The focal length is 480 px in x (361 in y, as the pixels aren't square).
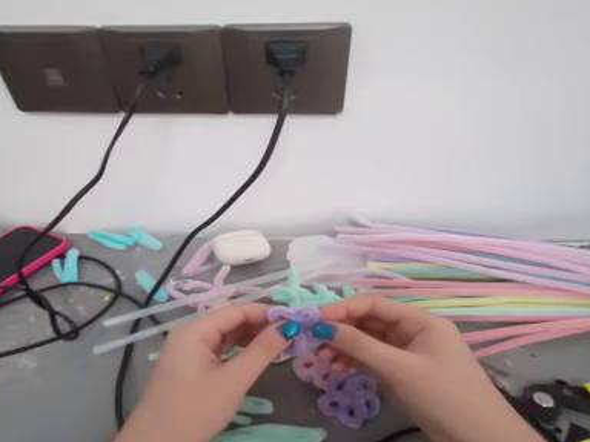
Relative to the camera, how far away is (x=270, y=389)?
338 millimetres

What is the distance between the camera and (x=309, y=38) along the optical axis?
302 mm

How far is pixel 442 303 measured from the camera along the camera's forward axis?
0.393m

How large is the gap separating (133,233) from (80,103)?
0.189 m

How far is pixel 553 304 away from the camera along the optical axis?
1.250 ft

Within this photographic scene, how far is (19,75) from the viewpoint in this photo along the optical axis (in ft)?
1.075

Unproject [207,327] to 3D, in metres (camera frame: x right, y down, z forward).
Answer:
(-0.054, 0.086, 0.294)

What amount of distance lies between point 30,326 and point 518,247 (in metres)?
0.404

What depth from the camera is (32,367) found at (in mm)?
352

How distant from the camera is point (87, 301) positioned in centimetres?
40.6

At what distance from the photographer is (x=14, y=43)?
310mm

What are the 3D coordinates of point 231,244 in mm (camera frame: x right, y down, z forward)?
(-59, 28, 432)

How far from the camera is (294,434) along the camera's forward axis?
0.313m

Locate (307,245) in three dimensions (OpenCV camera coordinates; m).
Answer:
(0.009, 0.029, 0.443)
